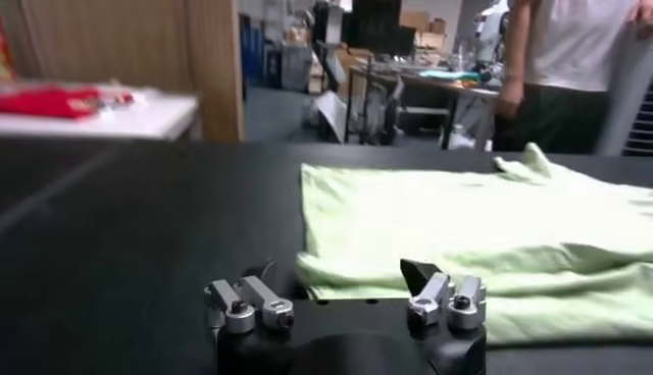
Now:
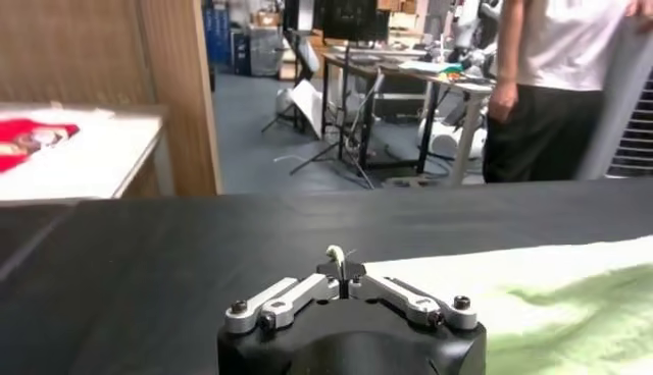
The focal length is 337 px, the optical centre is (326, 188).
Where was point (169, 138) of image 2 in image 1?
[204, 119]
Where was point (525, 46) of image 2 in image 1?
[532, 48]
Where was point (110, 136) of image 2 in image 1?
[157, 105]
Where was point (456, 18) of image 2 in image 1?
[478, 34]
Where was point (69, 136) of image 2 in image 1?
[126, 101]
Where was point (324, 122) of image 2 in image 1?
[347, 130]
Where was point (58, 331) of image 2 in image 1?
[125, 194]
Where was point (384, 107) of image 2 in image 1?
[408, 121]
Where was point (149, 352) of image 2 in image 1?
[186, 207]
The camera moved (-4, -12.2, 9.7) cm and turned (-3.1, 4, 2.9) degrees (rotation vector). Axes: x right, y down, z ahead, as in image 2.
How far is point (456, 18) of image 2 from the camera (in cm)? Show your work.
Match in image 1: (478, 34)
Lens distortion: small
With the camera's turn undone = (478, 34) rotated by (3.1, -4, -2.9) degrees = (446, 9)
Shift in x = 446 − 456 = -10 px
Pixels from centre = 446 − 326 = 120 px
Depth = (focal length × move right − pixels from centre × move ahead) / shift = (337 × (-4) − 120 × 9.7) / (-10) = (-1348 − 1164) / (-10) = -2512 / (-10) = 251.2 cm
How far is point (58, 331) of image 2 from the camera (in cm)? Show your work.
Match in image 1: (125, 194)
Lens distortion: small
With the camera's turn undone = (125, 194) rotated by (3.1, -4, -2.9) degrees = (92, 187)
Shift in y = 187 − 331 = -144 px
Pixels from centre = 187 − 188 = -1 px
Depth = (focal length × move down − pixels from centre × move ahead) / shift = (337 × (-12.2) − (-1) × 9.7) / (-144) = (-4111.4 − (-9.7)) / (-144) = -4101.7 / (-144) = 28.5 cm
